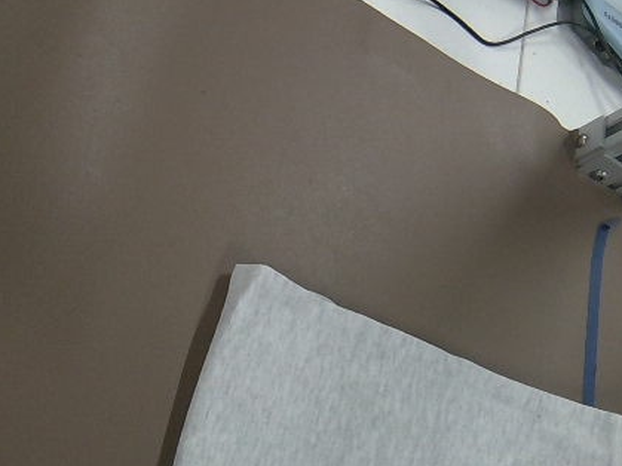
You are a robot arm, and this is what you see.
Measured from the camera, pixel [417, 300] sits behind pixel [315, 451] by 6.5 cm.
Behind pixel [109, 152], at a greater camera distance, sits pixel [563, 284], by 12.3 cm.
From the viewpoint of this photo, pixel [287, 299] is 32.2 cm away.
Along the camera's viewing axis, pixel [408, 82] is 42.9 cm out.
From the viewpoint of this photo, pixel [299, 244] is 34.8 cm away.
